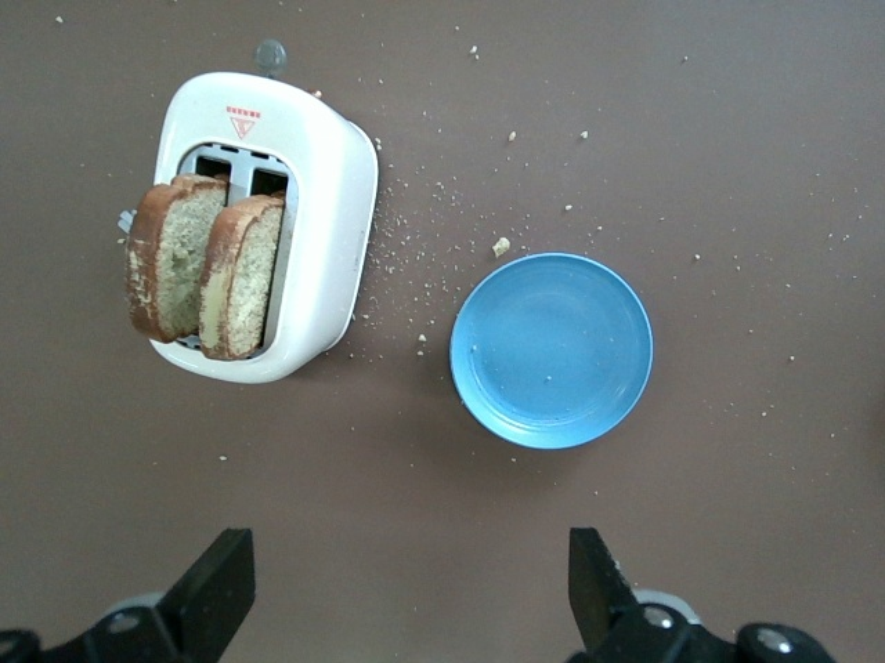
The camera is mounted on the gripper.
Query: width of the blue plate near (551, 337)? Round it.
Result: approx. 19 cm
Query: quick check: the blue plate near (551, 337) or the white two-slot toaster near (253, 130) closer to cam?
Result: the white two-slot toaster
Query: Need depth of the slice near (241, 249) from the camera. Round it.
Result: approx. 32 cm
